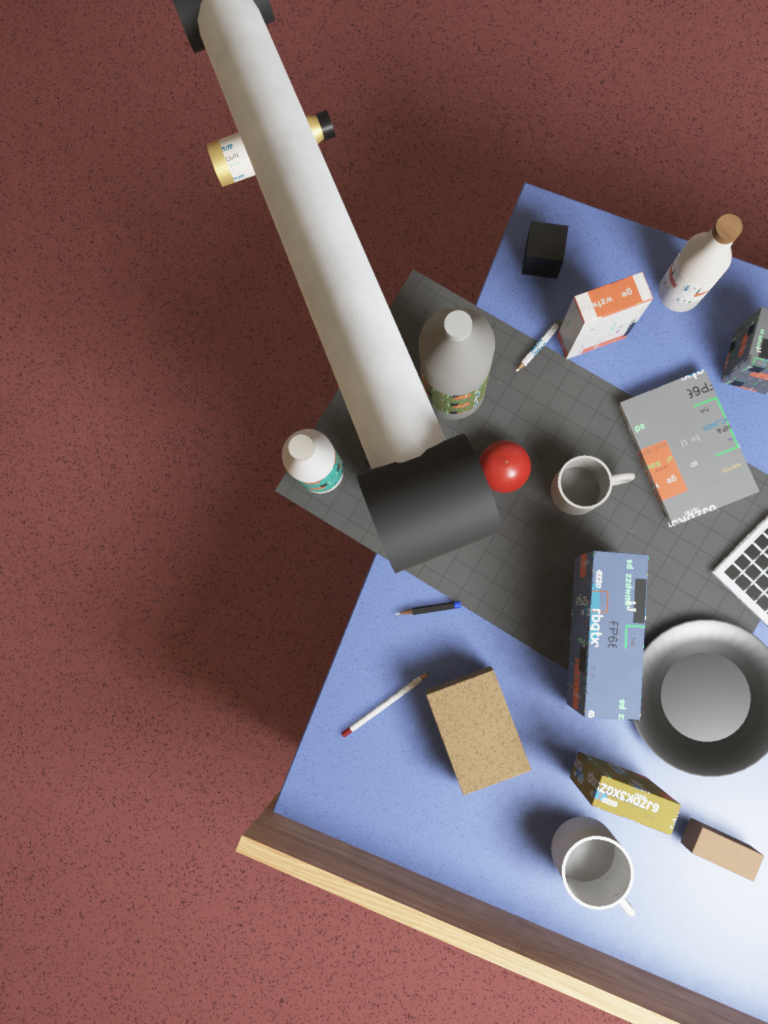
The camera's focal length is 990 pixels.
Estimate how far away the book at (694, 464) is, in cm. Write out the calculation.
Actual size ≈ 18.1 cm
Edges: (661, 386), (714, 509)
Size in pixels = √((714 - 661)² + (509 - 386)²) = 134 px
Distance from the camera = focal length · actual size / size in pixels = 990 · 18.1 / 134 = 133.7 cm
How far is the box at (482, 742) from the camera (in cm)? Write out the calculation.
Actual size ≈ 13.7 cm
Edges: (458, 678), (497, 782)
Size in pixels = √((497 - 458)² + (782 - 678)²) = 111 px
Distance from the camera = focal length · actual size / size in pixels = 990 · 13.7 / 111 = 122.2 cm
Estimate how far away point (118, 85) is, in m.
2.083
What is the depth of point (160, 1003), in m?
1.894
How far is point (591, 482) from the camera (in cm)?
134.1
